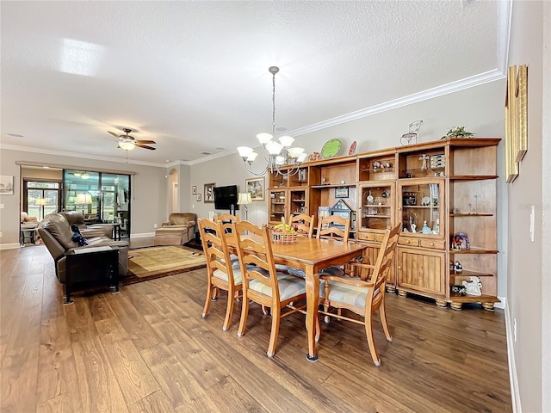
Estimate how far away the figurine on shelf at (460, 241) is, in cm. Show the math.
Edges: (451, 243), (470, 243)
True span ≈ 23.2 cm
Span in the image = 470 − 451 = 19 px
Focal length ≈ 240 px
Distance = focal length × true span / span in the image = 240 × 23.2 / 19 = 293.1 cm
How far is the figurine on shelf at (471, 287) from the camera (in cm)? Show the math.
Edges: (461, 284), (481, 284)
True span ≈ 23.4 cm
Span in the image = 481 − 461 = 20 px
Distance = focal length × true span / span in the image = 240 × 23.4 / 20 = 280.8 cm
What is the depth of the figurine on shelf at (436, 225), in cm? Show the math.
Edges: (436, 218), (435, 234)
True span ≈ 20.5 cm
Span in the image = √((436 − 435)² + (234 − 218)²) = 16 px
Distance = focal length × true span / span in the image = 240 × 20.5 / 16 = 307.5 cm
